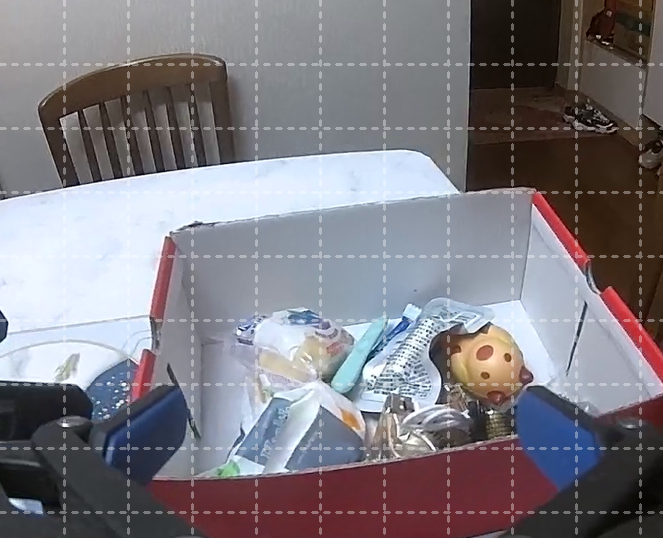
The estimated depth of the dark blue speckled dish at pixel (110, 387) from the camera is 16.5 in.
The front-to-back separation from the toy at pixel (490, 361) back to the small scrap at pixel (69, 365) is 4.0 in.
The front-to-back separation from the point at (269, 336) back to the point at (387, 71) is 37.1 in.
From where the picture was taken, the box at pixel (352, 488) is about 9.3 in away.
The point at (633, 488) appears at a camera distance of 2.7 in.
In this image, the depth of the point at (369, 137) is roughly 55.6 in.
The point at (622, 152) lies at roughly 94.2 in from the camera.
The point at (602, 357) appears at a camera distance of 12.5 in.
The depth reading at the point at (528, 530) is 2.4 in.
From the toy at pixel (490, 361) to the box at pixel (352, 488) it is 5.6 in.
